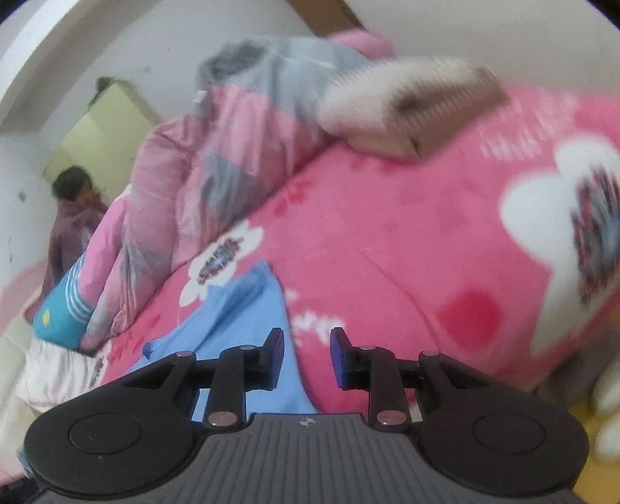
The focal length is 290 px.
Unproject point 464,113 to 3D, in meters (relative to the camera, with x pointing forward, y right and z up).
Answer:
(0.327, 0.223, 0.217)

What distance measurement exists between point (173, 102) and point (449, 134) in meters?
2.498

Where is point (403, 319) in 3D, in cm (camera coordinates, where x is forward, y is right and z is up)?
(21.3, 7.3, -4.1)

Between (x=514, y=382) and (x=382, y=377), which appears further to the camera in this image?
(x=514, y=382)

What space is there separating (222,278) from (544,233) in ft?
1.572

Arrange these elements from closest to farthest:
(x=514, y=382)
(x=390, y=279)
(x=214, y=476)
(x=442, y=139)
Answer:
1. (x=214, y=476)
2. (x=514, y=382)
3. (x=390, y=279)
4. (x=442, y=139)

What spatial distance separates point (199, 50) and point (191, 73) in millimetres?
228

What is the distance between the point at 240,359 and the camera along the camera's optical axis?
8.8cm

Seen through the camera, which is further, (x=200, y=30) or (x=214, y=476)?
(x=200, y=30)

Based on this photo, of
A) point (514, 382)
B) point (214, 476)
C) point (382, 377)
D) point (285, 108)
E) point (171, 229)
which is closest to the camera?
point (214, 476)

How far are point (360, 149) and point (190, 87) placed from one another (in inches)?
90.11

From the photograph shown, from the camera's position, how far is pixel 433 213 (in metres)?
0.272

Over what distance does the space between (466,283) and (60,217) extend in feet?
4.808

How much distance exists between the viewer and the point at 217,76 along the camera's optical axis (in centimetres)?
63.1

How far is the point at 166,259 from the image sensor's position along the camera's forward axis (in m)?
0.693

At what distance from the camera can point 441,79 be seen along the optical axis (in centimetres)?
30.4

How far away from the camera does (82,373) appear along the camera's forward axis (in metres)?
0.655

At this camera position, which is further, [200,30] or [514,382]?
[200,30]

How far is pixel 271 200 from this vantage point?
0.620 meters

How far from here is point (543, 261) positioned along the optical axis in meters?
0.169

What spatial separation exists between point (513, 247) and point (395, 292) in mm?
108

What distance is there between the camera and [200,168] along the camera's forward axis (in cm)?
64.8

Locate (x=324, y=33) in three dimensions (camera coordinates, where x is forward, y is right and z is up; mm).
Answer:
(1734, 134, 1820)
